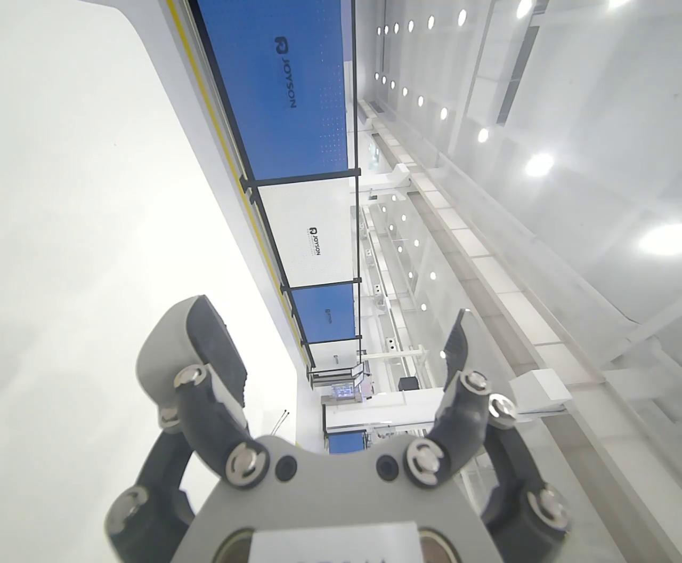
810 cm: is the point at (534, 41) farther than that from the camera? no
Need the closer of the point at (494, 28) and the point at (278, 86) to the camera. The point at (278, 86) is in front.
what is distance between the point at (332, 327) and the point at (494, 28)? The distance is about 683 cm.
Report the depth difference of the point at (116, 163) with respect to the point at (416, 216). I'd say -628 cm.
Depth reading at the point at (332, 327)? 338 cm from the camera.
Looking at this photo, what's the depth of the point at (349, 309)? 312 cm, roughly.
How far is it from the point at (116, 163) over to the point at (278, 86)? I get 207 cm.
